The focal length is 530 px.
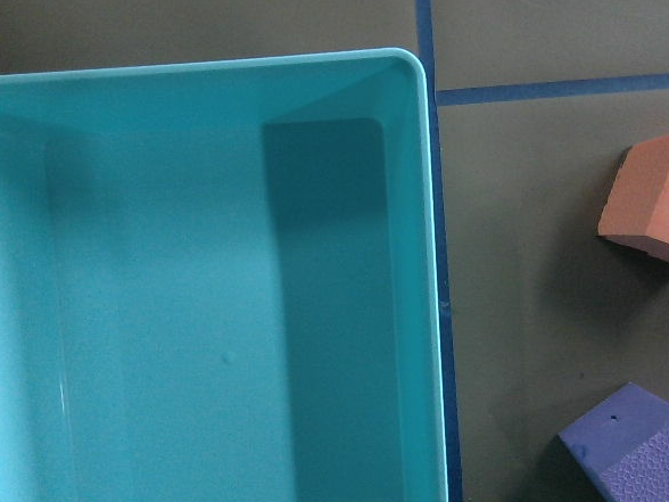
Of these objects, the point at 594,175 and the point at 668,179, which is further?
the point at 594,175

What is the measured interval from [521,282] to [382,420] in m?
0.129

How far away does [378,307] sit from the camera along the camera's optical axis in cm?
34.7

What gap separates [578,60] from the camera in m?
0.339

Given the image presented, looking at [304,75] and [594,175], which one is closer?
[304,75]

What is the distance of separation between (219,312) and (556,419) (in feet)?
0.774

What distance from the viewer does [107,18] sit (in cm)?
34.0

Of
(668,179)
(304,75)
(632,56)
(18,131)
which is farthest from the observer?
(632,56)

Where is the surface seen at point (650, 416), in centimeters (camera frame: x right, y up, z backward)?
(18.9, -9.9, -31.3)

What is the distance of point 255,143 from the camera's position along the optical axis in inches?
13.47

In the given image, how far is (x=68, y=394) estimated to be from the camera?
1.151 ft

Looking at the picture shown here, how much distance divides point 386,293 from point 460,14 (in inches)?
7.28

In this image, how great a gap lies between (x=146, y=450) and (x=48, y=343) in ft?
0.311

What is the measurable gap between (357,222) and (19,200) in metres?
0.207

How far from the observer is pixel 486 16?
33.8 centimetres

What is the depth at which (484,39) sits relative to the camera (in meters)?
0.339

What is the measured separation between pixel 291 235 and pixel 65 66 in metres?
0.181

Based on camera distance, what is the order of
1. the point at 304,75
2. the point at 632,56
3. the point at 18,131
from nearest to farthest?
1. the point at 304,75
2. the point at 18,131
3. the point at 632,56

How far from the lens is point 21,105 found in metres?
0.272

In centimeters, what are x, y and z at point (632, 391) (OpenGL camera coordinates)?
(19.4, -9.1, -34.2)

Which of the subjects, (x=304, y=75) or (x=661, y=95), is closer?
(x=304, y=75)

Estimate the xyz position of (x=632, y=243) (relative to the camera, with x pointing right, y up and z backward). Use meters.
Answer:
(0.186, 0.005, -0.328)

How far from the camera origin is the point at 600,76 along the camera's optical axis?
0.340 metres
